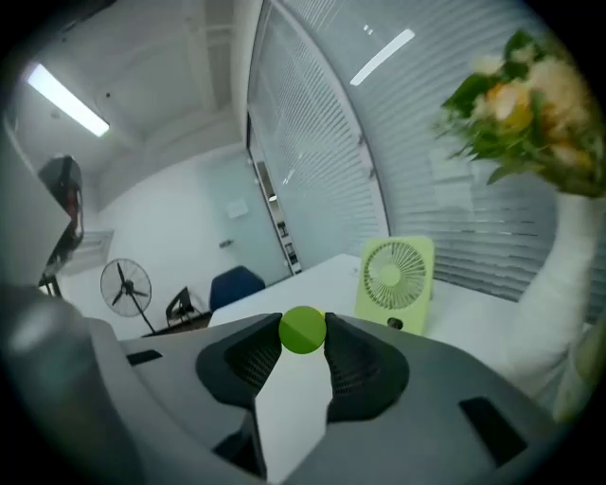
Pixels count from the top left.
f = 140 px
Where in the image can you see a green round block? (303, 331)
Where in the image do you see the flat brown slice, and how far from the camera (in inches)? Flat brown slice not visible.
